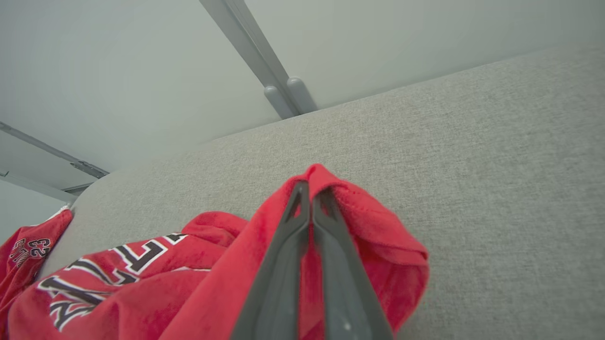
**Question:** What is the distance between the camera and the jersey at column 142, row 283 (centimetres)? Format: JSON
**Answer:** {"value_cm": 13.6}

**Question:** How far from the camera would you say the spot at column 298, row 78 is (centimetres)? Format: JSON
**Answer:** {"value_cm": 56.1}

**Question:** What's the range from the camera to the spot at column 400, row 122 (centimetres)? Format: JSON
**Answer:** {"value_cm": 22.9}

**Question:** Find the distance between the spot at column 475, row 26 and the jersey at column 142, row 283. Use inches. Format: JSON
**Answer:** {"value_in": 23.5}

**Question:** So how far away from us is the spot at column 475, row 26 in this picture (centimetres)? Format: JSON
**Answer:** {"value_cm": 41.3}

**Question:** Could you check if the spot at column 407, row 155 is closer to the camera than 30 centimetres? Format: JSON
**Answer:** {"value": true}

